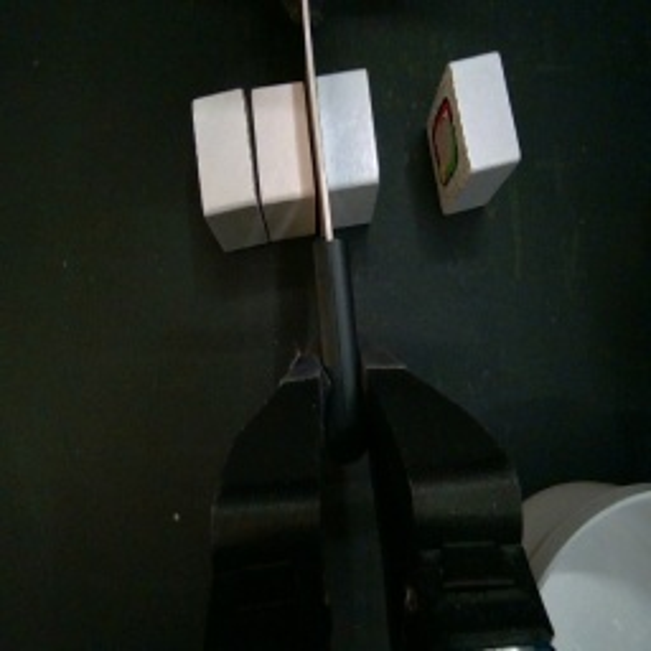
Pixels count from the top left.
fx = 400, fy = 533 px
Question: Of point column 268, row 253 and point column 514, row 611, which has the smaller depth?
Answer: I'd say point column 514, row 611.

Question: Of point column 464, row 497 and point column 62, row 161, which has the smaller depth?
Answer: I'd say point column 464, row 497.

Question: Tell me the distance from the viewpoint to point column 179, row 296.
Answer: Close to 18.8 cm.

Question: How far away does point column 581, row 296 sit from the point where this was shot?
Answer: 18.9 cm, roughly.

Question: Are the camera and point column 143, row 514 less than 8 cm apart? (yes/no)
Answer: No.

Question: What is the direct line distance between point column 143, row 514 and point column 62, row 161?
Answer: ~13.7 cm

